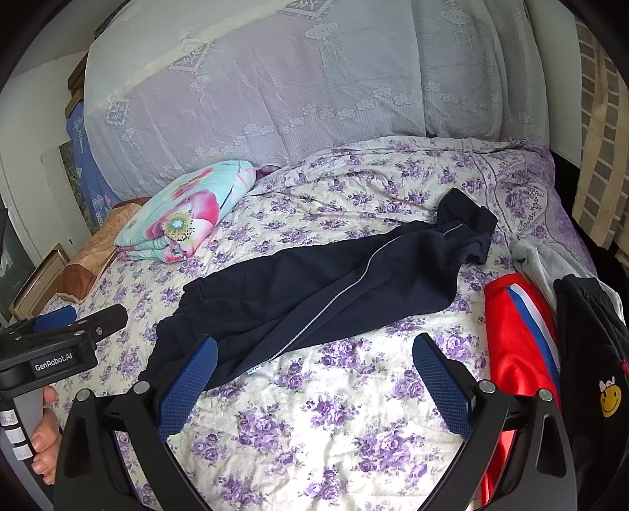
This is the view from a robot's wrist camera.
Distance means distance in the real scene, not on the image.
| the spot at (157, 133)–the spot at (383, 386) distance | 1.111 meters. |
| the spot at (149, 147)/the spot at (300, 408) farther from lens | The spot at (149, 147). |
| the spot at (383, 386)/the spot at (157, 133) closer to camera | The spot at (383, 386). |
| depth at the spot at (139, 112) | 0.641 meters. |
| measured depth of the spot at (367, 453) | 0.215 meters. |
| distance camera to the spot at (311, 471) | 0.206 meters. |
